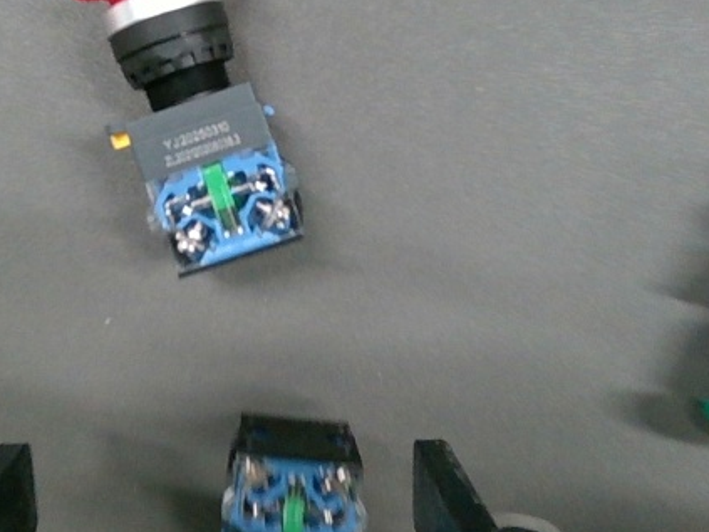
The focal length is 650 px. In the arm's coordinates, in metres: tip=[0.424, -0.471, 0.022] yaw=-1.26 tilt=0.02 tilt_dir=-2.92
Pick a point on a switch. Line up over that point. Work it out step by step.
Switch: pixel (294, 509)
Where the gripper would land: (227, 474)
Offset right in the picture ≈ 0.018 m
Offset up in the picture ≈ -0.007 m
Picture right, in the arm's axes = (cos(yaw), sin(yaw)) = (cos(-1.26), sin(-1.26)) = (0.306, -0.952)
Picture up, in the arm's axes = (-sin(yaw), cos(yaw)) = (0.952, 0.306)
Move = offset right * picture right + offset up * picture up = 0.018 * (0.306, -0.952) + (-0.007) * (0.952, 0.306) = (-0.001, -0.019) m
New position = tip + move = (0.424, -0.471) + (-0.001, -0.019) = (0.423, -0.490) m
Length of the move = sqrt((-0.001)^2 + (-0.019)^2) = 0.019 m
Lined up before moving (within 0.02 m)? 0.019 < 0.02, so yes
